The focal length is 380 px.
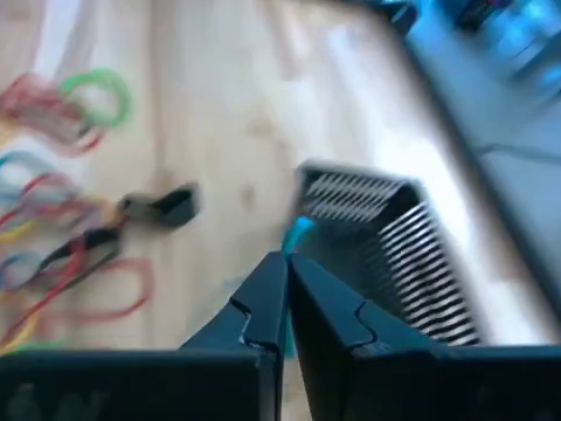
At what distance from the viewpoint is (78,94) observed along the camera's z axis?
0.30 meters

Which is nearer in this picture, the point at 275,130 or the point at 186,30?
the point at 275,130

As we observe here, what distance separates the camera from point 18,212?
0.23 metres

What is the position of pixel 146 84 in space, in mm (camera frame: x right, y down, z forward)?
(-121, -114, 338)

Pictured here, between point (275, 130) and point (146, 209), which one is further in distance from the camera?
point (275, 130)

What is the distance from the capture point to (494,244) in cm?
39.8

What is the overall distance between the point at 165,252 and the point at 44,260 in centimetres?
7.4

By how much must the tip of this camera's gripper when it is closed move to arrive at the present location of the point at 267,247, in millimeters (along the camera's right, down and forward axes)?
(-15, 10, 182)

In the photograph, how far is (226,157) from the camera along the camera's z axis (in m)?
0.33

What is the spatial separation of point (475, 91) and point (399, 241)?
8.652 feet

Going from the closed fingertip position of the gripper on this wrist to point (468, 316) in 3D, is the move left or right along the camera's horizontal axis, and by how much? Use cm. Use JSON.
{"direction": "right", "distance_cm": 12.1}

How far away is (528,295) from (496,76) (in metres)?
2.94

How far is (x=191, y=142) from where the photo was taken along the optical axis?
320 mm

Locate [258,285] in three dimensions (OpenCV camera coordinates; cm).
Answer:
(-0.5, 1.6, 8.2)

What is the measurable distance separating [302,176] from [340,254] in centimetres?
8.0

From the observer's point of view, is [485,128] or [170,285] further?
[485,128]

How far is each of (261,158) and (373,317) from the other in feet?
0.92

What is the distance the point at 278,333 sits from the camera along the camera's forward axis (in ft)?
0.21

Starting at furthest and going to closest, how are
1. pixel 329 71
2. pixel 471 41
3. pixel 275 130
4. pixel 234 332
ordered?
pixel 471 41 → pixel 329 71 → pixel 275 130 → pixel 234 332

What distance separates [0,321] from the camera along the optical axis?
0.646 ft

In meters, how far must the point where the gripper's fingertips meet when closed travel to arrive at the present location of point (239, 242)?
0.18

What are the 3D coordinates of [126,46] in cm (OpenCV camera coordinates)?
(-14.8, -15.8, 35.6)

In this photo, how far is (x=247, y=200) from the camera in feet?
1.01

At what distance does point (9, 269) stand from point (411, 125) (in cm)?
42.8

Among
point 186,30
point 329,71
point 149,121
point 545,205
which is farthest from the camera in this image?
point 545,205

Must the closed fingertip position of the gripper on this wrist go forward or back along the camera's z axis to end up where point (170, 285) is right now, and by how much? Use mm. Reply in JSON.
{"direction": "forward", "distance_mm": 136}

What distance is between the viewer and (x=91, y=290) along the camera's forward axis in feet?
0.74
